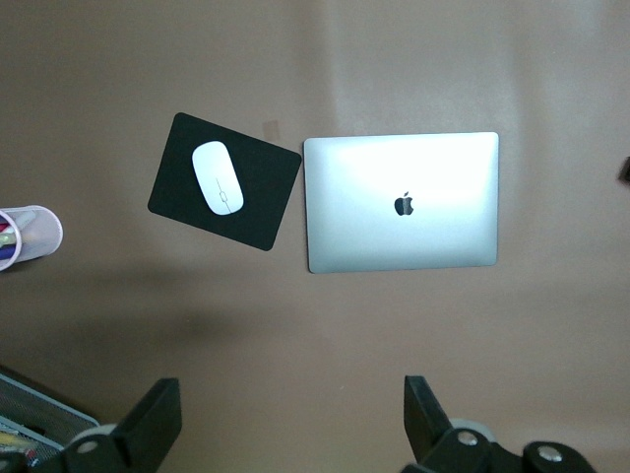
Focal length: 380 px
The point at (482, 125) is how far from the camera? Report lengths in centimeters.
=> Maybe 59.0 centimeters.
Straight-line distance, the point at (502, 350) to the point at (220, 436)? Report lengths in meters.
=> The distance is about 0.500 meters.
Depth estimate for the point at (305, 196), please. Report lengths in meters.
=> Estimated at 0.596 meters.
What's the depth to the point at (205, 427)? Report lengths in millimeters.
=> 646 millimeters.
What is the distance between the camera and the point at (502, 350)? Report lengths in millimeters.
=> That's 635 millimeters.
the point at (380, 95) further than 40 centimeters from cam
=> Yes
